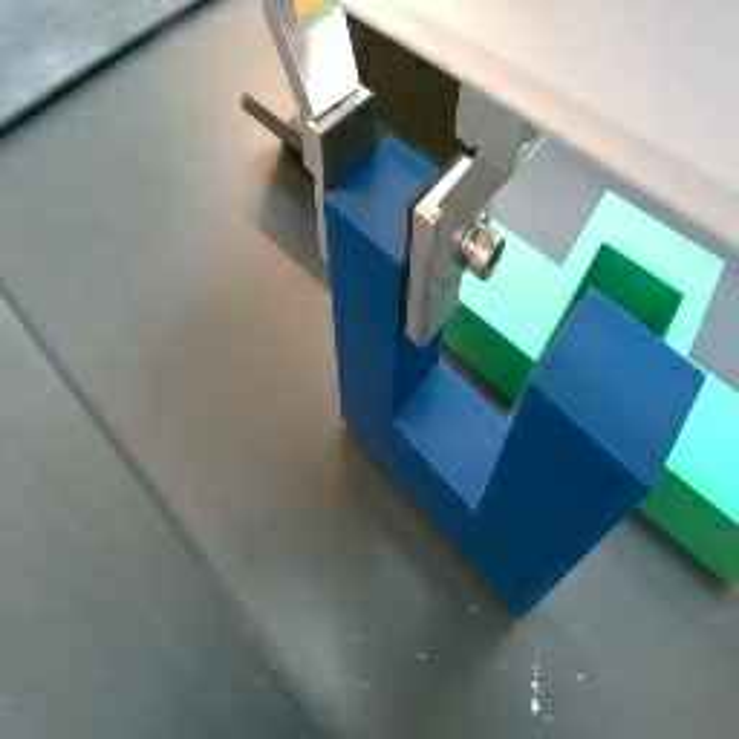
Operator: How far apart are the spot at pixel (137, 189) and the spot at pixel (102, 700) in real space, point to point? Give it in cm.
Robot: 23.1 cm
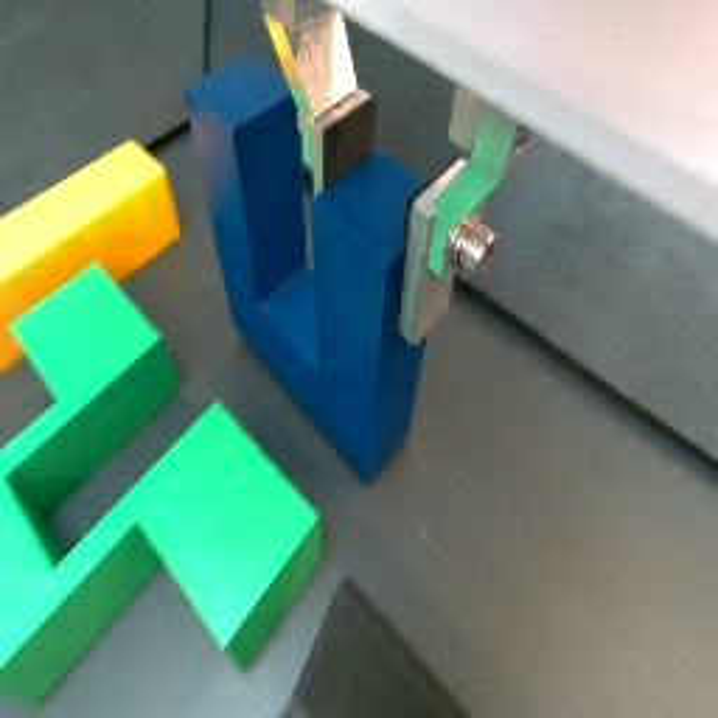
Operator: How far apart are the spot at pixel (402, 127) and the spot at pixel (413, 666) in real space, point to point? Give it in cm.
Robot: 22.5 cm
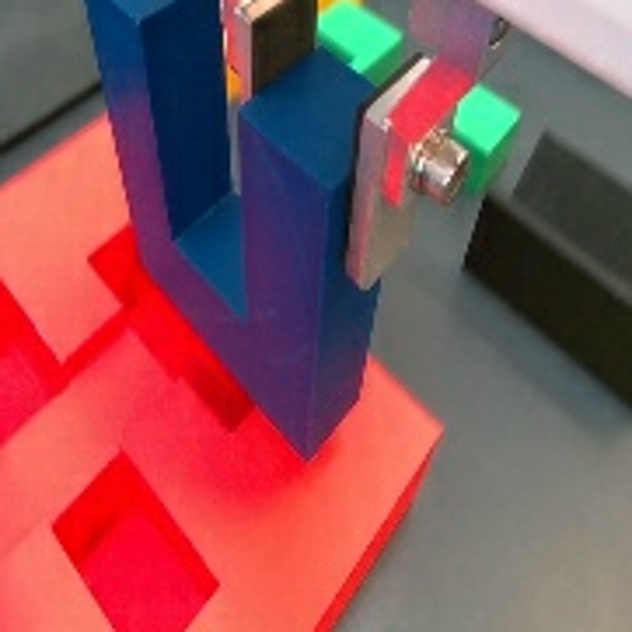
Operator: How far apart are the spot at pixel (535, 542) and the spot at pixel (151, 476) in real space, point to point? Give it in cm.
Robot: 18.3 cm
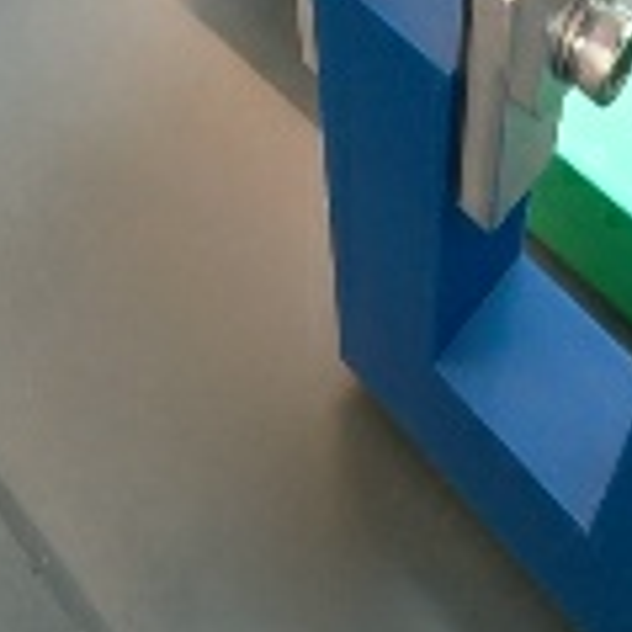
Operator: How far apart are the spot at pixel (496, 331) and the spot at pixel (273, 400) in real space, point to point? Give it in cm.
Robot: 6.7 cm
